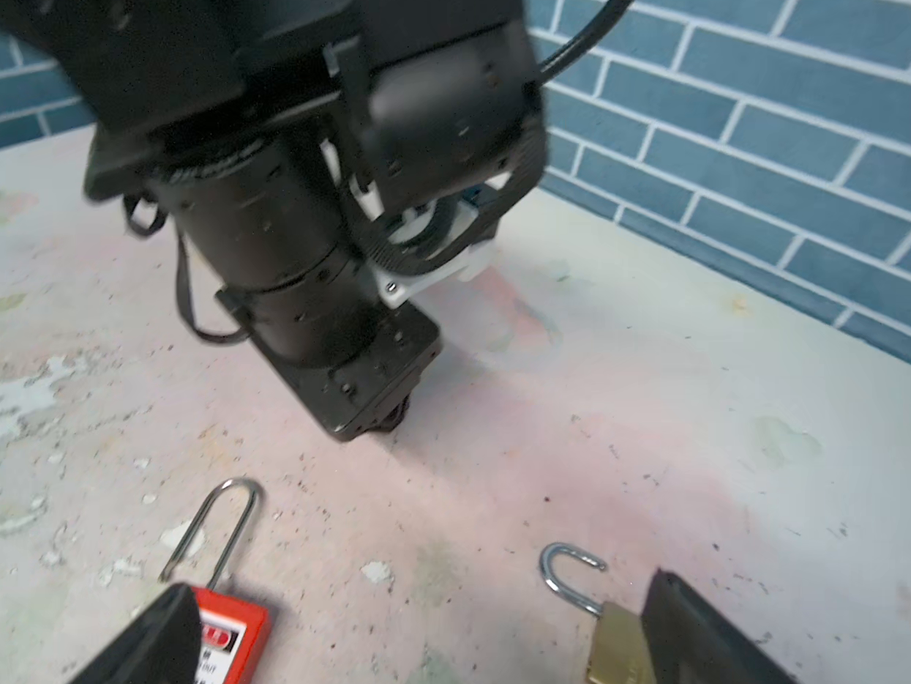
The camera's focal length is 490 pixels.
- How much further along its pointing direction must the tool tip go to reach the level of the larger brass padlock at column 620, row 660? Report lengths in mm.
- 75 millimetres
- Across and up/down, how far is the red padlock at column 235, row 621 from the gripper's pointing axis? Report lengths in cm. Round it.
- Left: 8 centimetres; down: 12 centimetres
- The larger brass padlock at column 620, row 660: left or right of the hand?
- Right
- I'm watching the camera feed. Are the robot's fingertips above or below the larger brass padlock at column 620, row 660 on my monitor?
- Above
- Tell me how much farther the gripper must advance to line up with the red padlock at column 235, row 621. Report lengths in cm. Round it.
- 8 centimetres
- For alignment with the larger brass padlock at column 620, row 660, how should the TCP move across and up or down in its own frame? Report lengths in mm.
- Right: 96 millimetres; down: 145 millimetres
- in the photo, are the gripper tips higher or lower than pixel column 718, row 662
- Higher
